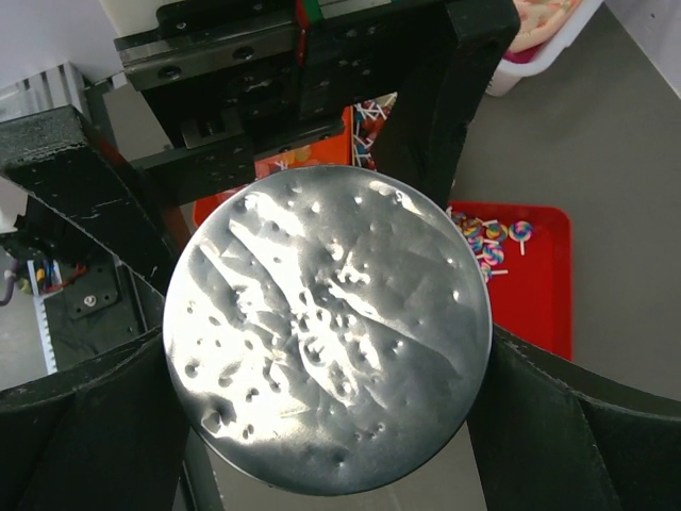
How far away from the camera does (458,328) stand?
0.333ft

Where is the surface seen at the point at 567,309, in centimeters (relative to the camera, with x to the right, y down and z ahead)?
(23.5, 5.2, 42.8)

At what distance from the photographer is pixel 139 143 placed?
1.974ft

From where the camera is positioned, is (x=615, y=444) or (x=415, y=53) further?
(x=415, y=53)

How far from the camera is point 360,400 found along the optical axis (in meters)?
0.098

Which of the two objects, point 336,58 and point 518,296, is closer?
point 336,58

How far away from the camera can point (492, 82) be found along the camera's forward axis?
1.665 ft

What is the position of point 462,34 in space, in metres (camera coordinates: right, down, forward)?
(0.032, -0.059, 0.109)

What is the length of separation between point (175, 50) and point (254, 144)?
0.077 metres

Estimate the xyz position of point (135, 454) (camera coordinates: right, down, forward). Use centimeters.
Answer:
(-4.6, 4.4, 9.3)

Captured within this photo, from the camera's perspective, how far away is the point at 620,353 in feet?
1.490

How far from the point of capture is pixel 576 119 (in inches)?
20.73

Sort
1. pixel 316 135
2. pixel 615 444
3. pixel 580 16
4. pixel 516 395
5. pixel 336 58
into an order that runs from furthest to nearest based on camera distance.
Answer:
pixel 580 16 > pixel 316 135 > pixel 336 58 > pixel 516 395 > pixel 615 444

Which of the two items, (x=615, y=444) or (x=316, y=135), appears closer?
(x=615, y=444)

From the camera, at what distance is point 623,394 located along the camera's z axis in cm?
7.5

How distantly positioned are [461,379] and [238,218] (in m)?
0.069

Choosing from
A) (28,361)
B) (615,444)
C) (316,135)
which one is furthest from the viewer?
(28,361)

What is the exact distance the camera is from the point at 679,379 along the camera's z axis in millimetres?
440

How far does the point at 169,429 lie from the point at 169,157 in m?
0.088

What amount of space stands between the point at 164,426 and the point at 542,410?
91mm

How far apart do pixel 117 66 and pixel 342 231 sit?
74.8 cm

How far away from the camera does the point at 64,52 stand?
63.8 cm
